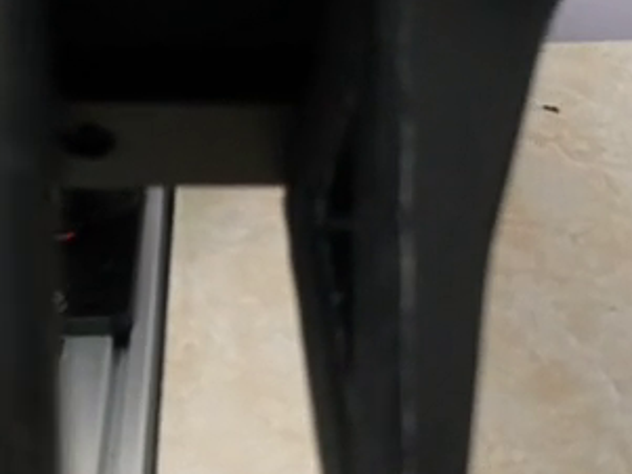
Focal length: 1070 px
Prompt: The spot at pixel column 158, row 242 closer than 100 cm to the lens?
Response: Yes.

Prompt: How far into the scene is the spot at pixel column 93, row 454, counting from the camera?
Response: About 43 cm.

Prompt: What is the depth value of the spot at pixel column 320, row 38?
Response: About 13 cm.

Prompt: Is the spot at pixel column 259, row 227 at a shallower depth than the spot at pixel column 383, row 407?
Response: No.

Prompt: How far does the spot at pixel column 528, row 87 lie from the point of view of this shot?
Response: About 10 cm.

Prompt: What's the z-distance of the spot at pixel column 481, row 225 from the camera?
Response: About 9 cm.

